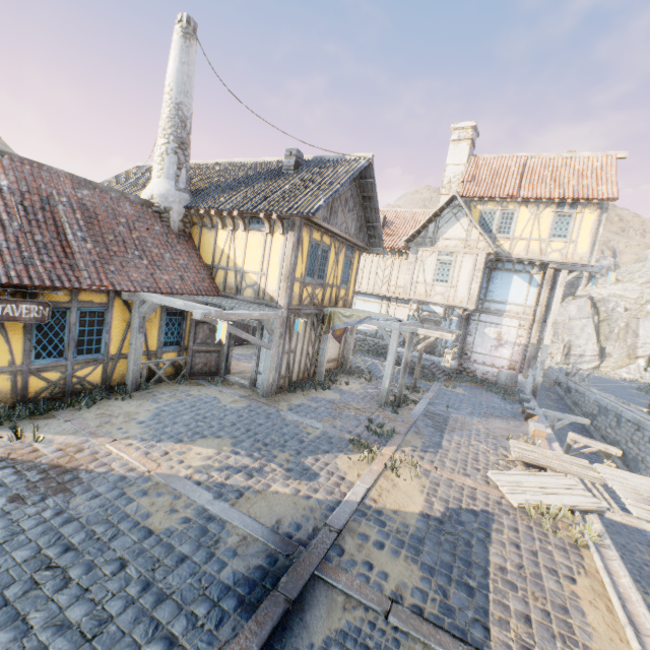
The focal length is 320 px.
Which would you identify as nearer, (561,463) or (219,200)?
(561,463)

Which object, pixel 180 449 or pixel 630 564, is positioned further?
pixel 630 564

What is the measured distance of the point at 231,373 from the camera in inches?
499

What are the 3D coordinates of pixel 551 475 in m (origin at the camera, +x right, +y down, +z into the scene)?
(5.59, 3.72, 8.01)

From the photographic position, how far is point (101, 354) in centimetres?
873

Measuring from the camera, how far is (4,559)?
3967 mm

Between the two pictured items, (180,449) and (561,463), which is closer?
(180,449)

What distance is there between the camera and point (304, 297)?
37.7 feet

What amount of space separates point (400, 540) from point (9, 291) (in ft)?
28.6

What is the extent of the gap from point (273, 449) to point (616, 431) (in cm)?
2002

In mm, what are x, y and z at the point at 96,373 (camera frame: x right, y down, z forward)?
(-6122, 1295, 8727)

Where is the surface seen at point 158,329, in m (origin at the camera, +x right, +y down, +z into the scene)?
(-5.18, 0.14, 10.13)

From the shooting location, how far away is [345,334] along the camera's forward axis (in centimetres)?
1564

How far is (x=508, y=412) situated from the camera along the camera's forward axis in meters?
13.4

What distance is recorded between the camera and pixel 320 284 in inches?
488

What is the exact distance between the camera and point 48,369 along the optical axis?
7.71 m

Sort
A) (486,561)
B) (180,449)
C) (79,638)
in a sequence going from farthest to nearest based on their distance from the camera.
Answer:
(180,449) → (486,561) → (79,638)

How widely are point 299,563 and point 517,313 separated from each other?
1727cm

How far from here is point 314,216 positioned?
9469 millimetres

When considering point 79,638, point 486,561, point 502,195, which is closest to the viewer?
point 79,638

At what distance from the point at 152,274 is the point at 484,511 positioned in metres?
10.3

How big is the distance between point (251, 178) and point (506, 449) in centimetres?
1284

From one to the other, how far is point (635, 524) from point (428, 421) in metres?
5.18
